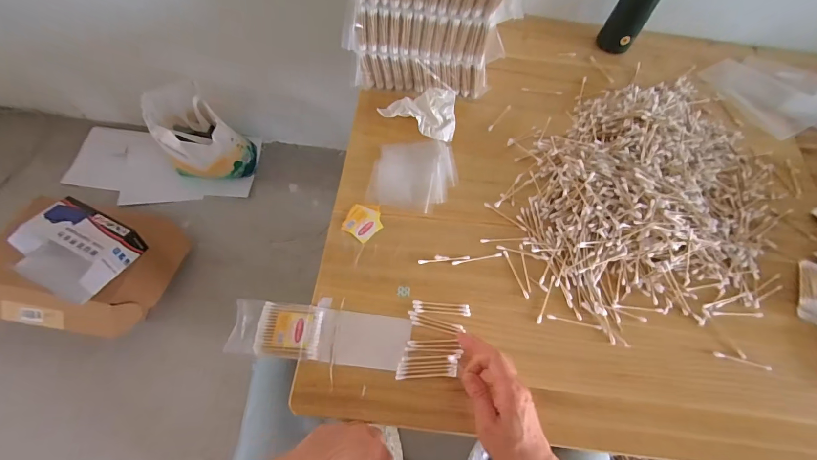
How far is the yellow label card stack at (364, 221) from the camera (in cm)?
56.2
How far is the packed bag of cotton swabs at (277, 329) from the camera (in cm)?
48.3
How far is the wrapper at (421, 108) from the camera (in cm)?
64.6
